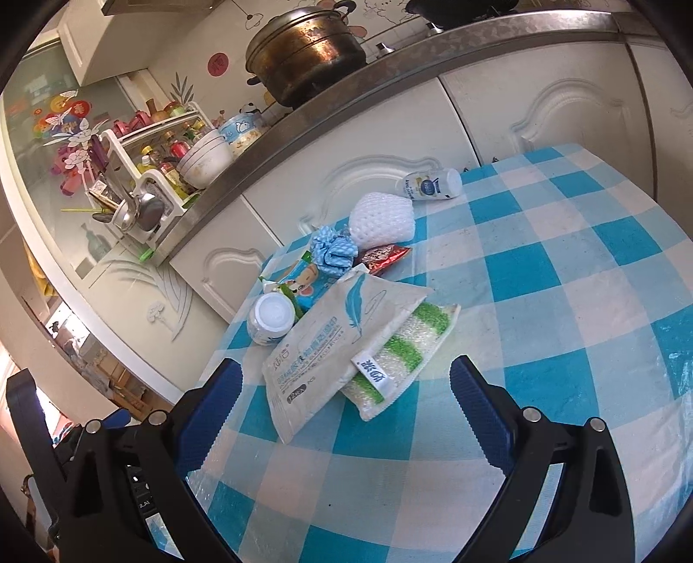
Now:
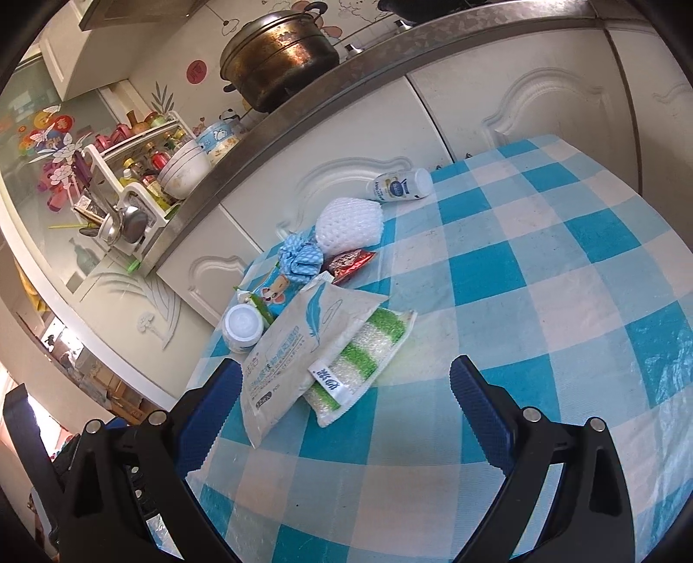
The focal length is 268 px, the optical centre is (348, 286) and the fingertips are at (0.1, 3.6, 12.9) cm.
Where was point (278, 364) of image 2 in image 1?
[313, 355]
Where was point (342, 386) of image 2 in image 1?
[388, 379]
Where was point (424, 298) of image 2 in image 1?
[462, 293]
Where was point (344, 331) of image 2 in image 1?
[390, 322]
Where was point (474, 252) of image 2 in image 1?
[509, 251]
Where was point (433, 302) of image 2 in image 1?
[472, 298]
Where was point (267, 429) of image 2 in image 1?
[301, 423]
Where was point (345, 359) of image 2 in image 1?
[389, 351]
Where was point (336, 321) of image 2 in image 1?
[381, 311]
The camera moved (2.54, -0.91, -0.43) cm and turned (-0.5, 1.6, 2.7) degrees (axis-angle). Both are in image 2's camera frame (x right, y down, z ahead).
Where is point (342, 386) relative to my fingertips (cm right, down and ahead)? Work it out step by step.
Match in image 1: (388, 379)
Lens distortion: small
Corrected for the turn = (388, 379) rotated by (0.5, -1.6, -2.7) degrees = (385, 374)
Parallax in x = 385 - 342 = 43 px
Pixels from centre = 385 - 348 = 37 px
Depth = (focal length · move right - pixels from centre · move ahead) / parallax = (268 · 2.54 - 37 · (-0.43)) / 43 = (680.72 - (-15.91)) / 43 = 696.63 / 43 = 16.2 cm
Right of the camera ≈ -0.4 cm
Down from the camera ≈ 6.4 cm
Offset = (right, down, depth) - fingertips = (-0.4, 6.4, 16.2) - (0.1, 3.6, 12.9) = (-0.5, 2.8, 3.3) cm
Between the fingers? no
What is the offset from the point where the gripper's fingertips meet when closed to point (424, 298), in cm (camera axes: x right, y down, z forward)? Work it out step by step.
Match in image 1: (462, 293)
Lens distortion: too large to triangulate
Estimated depth ≈ 20.7 cm
Right of the camera ≈ 6.1 cm
Down from the camera ≈ 0.9 cm
Offset = (right, down, depth) - fingertips = (6.1, 0.9, 20.7) - (0.1, 3.6, 12.9) = (6.0, -2.7, 7.8) cm
Between the fingers? no
